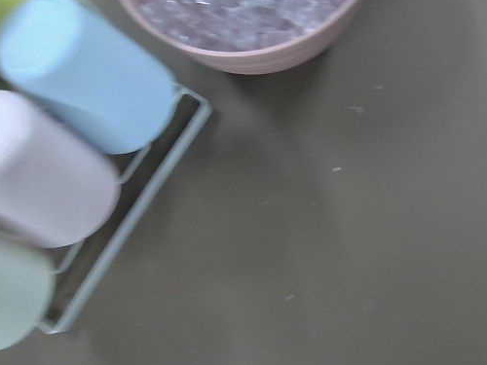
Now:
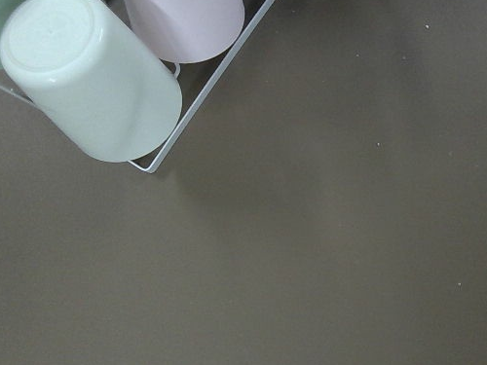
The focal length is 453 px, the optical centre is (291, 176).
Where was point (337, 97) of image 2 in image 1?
[244, 249]
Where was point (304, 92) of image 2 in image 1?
[212, 245]
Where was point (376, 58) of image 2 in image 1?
[284, 206]
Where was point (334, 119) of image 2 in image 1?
[241, 273]
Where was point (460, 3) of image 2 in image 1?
[371, 143]
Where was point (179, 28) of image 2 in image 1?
[32, 229]
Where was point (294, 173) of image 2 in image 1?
[200, 333]
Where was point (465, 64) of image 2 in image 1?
[377, 209]
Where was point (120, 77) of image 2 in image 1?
out of view
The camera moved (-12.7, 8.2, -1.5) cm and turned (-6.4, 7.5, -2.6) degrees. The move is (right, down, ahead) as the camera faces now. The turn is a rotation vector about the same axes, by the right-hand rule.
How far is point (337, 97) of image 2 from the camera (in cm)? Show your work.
Match in image 1: (244, 249)
Lens distortion: small
Without the rotation = (244, 249) rotated by (6.4, -7.5, 2.6) degrees = (182, 195)
Disparity in x = 182 - 337 = -155 px
Pixels from centre = 182 - 291 = -109 px
Depth = (focal length * move right - pixels from centre * move ahead) / disparity = (453 * (-12.7) - (-109) * (-1.5)) / (-155) = (-5753.1 - 163.5) / (-155) = -5916.6 / (-155) = 38.2 cm
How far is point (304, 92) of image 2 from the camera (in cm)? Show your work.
Match in image 1: (212, 245)
Lens distortion: small
Without the rotation = (212, 245) rotated by (6.4, -7.5, 2.6) degrees = (148, 190)
Disparity in x = 148 - 304 = -156 px
Pixels from centre = 148 - 291 = -143 px
Depth = (focal length * move right - pixels from centre * move ahead) / disparity = (453 * (-12.7) - (-143) * (-1.5)) / (-156) = (-5753.1 - 214.5) / (-156) = -5967.6 / (-156) = 38.3 cm
